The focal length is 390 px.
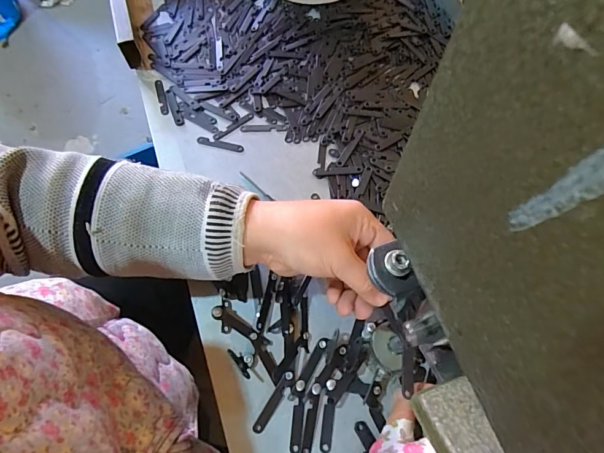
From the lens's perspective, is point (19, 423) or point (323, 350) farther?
point (323, 350)

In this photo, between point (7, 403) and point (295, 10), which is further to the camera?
point (295, 10)

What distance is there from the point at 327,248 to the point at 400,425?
0.440ft

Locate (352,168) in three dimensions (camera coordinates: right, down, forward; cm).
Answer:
(5.3, -6.1, 40.6)

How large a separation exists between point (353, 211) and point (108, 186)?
0.182 metres

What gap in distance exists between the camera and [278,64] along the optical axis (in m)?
0.466

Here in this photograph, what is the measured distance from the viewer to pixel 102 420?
261 mm

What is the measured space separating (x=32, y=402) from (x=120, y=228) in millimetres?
115

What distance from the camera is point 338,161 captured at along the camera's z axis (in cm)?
40.9

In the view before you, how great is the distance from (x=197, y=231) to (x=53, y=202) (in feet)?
0.341

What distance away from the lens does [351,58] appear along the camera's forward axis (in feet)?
1.537

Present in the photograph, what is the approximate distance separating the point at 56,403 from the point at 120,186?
0.465 feet

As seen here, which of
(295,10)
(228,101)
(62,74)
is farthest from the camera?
(62,74)

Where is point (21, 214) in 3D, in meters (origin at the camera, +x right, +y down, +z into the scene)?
(-0.199, -0.009, 0.284)

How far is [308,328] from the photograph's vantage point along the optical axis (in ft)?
1.139

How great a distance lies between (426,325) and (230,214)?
0.152m

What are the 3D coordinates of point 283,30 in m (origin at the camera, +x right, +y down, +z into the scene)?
(-0.023, -0.247, 0.483)

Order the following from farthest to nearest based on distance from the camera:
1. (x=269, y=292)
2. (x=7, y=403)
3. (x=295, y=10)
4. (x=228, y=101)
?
1. (x=295, y=10)
2. (x=228, y=101)
3. (x=269, y=292)
4. (x=7, y=403)

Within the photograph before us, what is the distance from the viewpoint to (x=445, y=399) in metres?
0.169

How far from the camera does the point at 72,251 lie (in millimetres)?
295

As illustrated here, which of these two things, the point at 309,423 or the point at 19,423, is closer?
the point at 19,423

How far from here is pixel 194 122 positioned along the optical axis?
1.433ft

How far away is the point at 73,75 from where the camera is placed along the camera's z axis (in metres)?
1.551
